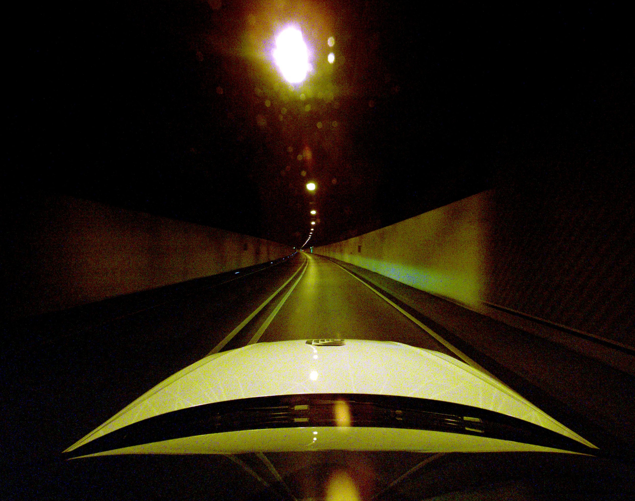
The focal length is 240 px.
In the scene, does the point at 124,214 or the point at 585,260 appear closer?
the point at 585,260

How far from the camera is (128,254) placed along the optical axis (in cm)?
757

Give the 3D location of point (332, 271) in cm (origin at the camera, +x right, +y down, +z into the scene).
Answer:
(74, 160, 1751)

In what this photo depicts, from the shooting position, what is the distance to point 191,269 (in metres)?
11.4

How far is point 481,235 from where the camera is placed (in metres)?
5.10

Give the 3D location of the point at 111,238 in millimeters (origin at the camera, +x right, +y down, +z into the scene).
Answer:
(-6149, -307, 6938)

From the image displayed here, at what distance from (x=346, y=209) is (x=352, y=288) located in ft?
37.4

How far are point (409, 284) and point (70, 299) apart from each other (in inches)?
395

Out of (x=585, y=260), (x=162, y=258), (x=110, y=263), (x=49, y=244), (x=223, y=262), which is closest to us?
(x=585, y=260)

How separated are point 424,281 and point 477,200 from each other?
3.26 meters

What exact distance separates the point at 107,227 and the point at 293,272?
10999 millimetres

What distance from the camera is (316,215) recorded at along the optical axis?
912 inches

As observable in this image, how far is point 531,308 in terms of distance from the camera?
3.76 metres

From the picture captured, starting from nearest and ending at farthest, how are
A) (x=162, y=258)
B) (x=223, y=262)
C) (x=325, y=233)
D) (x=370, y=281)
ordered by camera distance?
(x=162, y=258)
(x=370, y=281)
(x=223, y=262)
(x=325, y=233)

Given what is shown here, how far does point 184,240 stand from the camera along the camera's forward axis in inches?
421

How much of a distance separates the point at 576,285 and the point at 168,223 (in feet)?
38.1

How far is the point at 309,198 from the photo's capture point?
50.5 ft

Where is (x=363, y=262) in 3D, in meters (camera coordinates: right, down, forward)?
(3.18, 0.99, 18.25)

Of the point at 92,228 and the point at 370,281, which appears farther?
the point at 370,281

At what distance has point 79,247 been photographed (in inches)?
238

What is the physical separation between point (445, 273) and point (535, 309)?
2822mm

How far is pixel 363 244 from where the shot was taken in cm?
1852
